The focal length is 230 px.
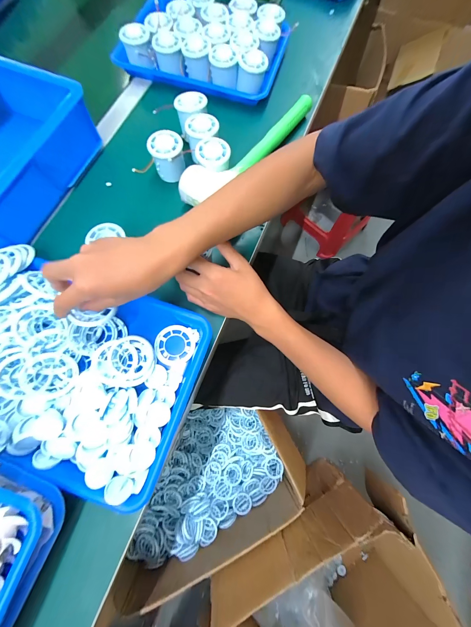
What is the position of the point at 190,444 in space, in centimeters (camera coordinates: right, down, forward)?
(-14.1, 41.3, 73.1)

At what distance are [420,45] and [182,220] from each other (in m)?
1.720

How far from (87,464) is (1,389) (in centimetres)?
13.7

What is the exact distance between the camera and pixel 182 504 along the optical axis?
0.658 metres

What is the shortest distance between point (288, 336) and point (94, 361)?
0.269m

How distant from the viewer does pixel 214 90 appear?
472mm

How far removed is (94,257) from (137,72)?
508 mm

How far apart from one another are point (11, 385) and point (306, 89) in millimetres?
759

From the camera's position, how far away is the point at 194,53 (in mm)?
442

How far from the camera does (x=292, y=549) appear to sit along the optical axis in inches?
23.29

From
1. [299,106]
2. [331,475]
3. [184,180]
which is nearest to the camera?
[184,180]

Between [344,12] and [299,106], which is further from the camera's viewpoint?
[344,12]

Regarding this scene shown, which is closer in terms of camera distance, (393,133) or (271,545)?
(393,133)

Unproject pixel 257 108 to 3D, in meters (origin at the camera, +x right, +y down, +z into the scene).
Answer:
(0.046, -0.436, 0.492)

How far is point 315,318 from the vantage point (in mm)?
499

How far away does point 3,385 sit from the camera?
0.277m

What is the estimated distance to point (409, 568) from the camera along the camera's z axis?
0.725 meters

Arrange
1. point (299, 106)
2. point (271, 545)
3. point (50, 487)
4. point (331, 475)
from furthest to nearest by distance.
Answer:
point (331, 475) → point (271, 545) → point (299, 106) → point (50, 487)

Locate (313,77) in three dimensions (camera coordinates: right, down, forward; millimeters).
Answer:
(173, -524, 515)

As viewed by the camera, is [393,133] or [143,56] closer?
[393,133]

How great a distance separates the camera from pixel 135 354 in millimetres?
319

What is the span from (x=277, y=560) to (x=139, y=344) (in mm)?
673

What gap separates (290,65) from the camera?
49.7 centimetres
